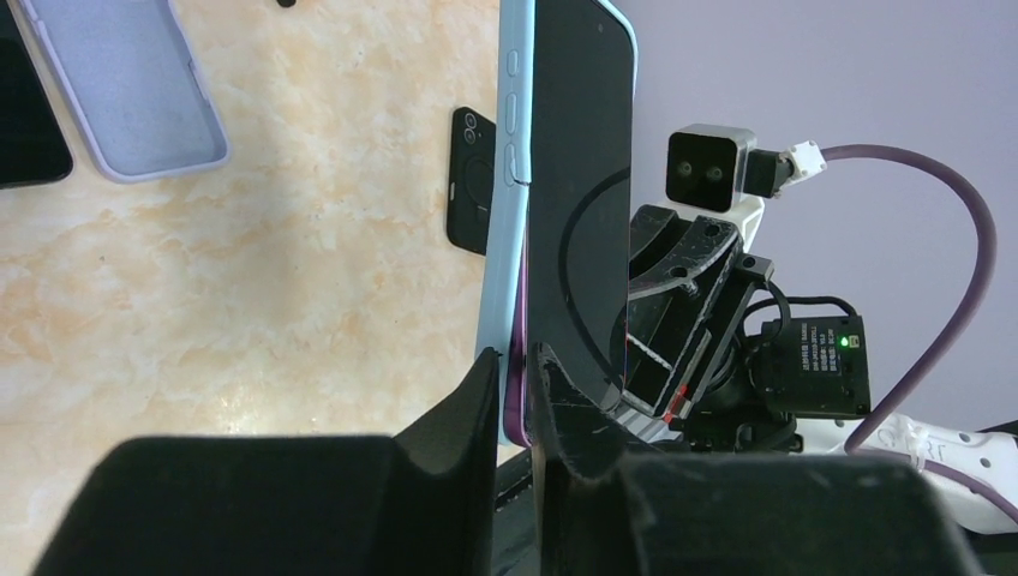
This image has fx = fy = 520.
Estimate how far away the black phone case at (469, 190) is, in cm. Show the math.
Actual size ≈ 15.0 cm
Edges: (466, 249), (475, 112)
Apparent size = √((475 - 466)² + (249 - 112)²) = 137 px
Distance from the camera = focal length · actual size / apparent size = 520 · 15.0 / 137 = 56.9 cm
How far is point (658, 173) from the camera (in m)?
0.878
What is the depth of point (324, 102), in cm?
42.2
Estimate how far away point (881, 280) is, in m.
0.711
